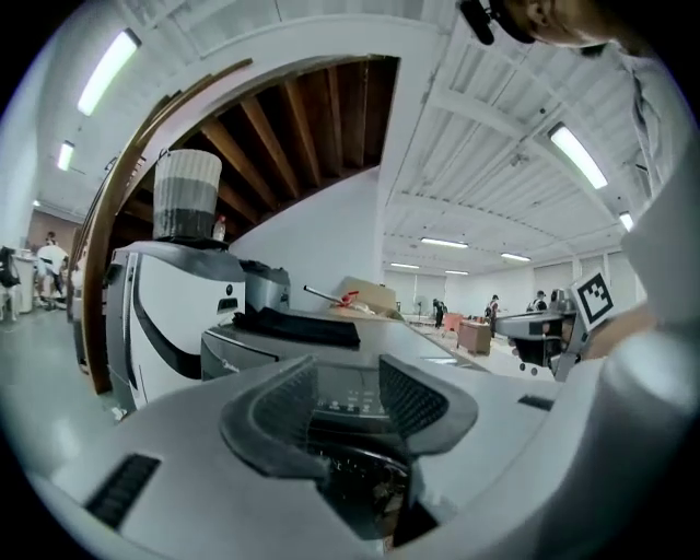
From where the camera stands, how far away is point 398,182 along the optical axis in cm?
206.3

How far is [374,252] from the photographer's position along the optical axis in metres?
1.87

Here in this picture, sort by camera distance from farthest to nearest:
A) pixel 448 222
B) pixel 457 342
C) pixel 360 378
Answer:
pixel 457 342 > pixel 448 222 > pixel 360 378

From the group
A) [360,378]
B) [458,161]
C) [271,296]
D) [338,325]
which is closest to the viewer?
[360,378]

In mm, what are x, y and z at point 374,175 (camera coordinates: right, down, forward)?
(327, -1298, 1876)

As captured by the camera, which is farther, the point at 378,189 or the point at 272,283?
the point at 378,189

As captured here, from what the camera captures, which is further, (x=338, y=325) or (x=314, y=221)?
(x=314, y=221)

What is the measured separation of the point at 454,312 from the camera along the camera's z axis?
18.407 ft

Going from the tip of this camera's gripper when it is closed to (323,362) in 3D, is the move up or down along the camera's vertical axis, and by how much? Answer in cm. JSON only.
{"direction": "down", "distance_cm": 9.6}

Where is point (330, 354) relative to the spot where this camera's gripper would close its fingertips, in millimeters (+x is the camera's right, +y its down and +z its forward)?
(-43, 98, 196)

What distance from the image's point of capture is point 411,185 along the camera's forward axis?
7.534ft

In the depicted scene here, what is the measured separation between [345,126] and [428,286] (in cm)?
568.7

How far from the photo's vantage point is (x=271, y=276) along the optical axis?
1.24 meters

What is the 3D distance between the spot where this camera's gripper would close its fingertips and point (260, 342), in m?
0.29

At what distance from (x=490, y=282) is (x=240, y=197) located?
7.31 m

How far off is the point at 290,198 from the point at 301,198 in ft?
0.41

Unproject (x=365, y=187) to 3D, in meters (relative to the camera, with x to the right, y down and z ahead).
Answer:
(0.209, -1.108, 1.862)

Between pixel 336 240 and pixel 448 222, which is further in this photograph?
pixel 448 222

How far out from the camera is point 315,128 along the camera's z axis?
1073mm

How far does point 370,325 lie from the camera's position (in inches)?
25.91

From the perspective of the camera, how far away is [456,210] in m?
2.56

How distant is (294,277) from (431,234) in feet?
11.65

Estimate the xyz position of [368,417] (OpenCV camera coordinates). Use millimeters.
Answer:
(35, 256, 249)

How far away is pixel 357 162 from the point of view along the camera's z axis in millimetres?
1660

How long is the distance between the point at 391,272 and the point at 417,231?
2.10 meters

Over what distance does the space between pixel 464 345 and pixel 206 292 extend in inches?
218.21

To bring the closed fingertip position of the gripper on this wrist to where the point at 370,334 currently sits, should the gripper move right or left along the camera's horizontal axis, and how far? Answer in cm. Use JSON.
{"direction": "right", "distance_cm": 6.1}
